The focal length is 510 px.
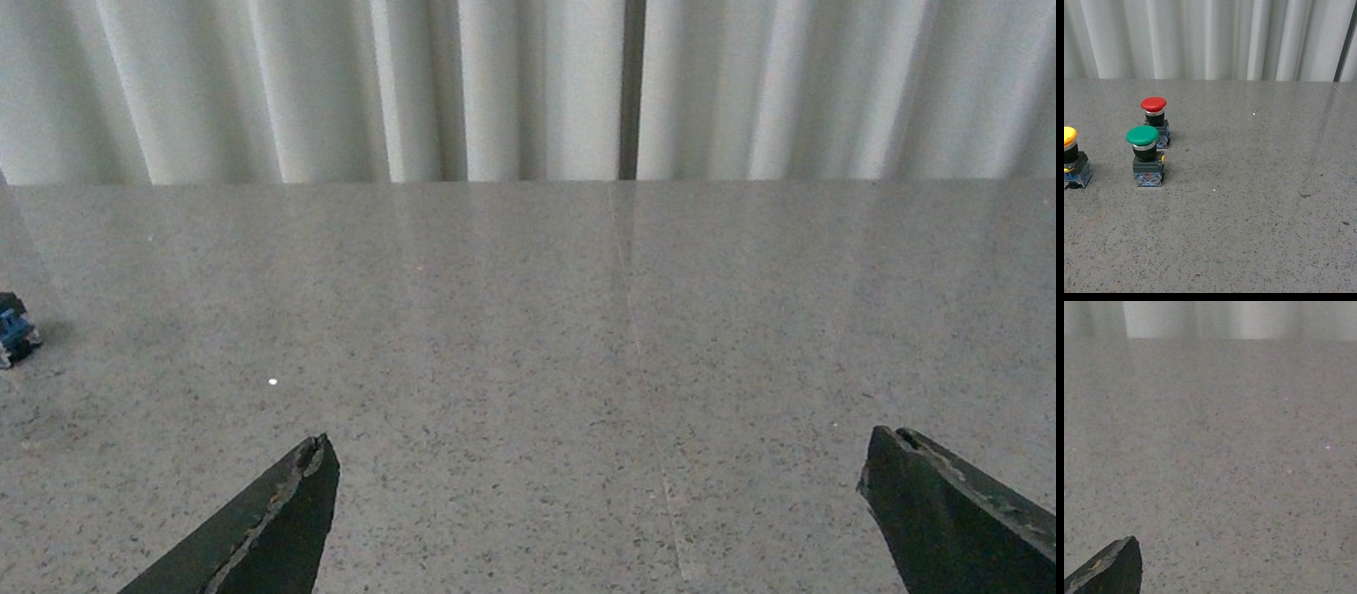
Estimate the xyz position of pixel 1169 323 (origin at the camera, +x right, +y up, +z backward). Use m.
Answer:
(-0.055, 0.171, -0.722)

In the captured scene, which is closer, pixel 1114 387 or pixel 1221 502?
pixel 1221 502

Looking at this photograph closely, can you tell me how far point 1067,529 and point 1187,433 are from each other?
0.486 feet

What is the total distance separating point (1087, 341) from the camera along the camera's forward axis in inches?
28.86

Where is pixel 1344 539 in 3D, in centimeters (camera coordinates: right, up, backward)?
(8.8, -6.1, -32.9)

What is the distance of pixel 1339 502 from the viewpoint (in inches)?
14.31

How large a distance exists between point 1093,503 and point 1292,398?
0.233 m

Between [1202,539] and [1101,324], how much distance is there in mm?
501

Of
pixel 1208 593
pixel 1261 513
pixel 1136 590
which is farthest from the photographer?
pixel 1261 513

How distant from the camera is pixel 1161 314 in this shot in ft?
2.344

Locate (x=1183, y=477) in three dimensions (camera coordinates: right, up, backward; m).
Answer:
(-0.020, -0.023, -0.412)

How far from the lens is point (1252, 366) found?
61.3 cm

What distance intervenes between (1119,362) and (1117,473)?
0.850 ft

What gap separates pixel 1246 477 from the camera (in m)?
0.404

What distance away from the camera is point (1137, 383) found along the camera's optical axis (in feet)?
1.923

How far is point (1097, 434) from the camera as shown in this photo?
48.4 cm

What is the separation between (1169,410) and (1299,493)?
19.1 centimetres

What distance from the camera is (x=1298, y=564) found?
0.314m

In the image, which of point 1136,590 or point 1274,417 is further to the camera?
point 1274,417

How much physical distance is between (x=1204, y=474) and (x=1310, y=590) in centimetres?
14.7

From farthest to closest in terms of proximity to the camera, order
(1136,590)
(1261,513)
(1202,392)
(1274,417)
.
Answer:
(1202,392) > (1274,417) > (1261,513) > (1136,590)

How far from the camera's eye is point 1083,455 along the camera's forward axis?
0.453 metres

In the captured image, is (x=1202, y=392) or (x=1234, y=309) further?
(x=1234, y=309)
